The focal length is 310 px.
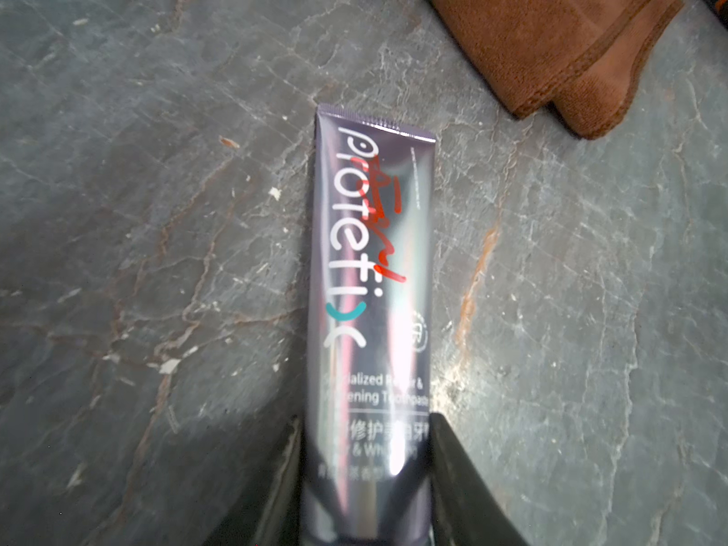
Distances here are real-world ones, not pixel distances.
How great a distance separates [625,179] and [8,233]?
26.9cm

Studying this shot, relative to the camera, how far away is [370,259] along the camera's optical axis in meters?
0.10

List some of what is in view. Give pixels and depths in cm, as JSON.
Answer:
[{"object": "silver tube", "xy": [369, 284], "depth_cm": 9.4}]

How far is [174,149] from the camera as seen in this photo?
0.11 meters

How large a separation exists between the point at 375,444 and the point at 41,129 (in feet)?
0.46

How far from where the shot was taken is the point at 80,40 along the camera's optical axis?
4.24 inches

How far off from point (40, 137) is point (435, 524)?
0.540 feet

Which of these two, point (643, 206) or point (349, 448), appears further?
point (643, 206)

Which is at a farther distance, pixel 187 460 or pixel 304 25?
pixel 304 25

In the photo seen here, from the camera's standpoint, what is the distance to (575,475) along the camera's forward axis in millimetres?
120

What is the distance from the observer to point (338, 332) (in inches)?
3.47

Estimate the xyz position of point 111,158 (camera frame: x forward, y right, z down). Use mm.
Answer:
(102, -86, -37)

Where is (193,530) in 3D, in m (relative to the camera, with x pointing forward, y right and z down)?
(0.085, -0.047, 0.067)

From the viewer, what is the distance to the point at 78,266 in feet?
0.30

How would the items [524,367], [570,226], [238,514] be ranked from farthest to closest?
[570,226], [524,367], [238,514]

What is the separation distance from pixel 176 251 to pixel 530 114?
18.0 cm

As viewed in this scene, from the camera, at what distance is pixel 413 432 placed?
0.08 metres

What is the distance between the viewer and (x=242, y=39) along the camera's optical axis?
0.13m
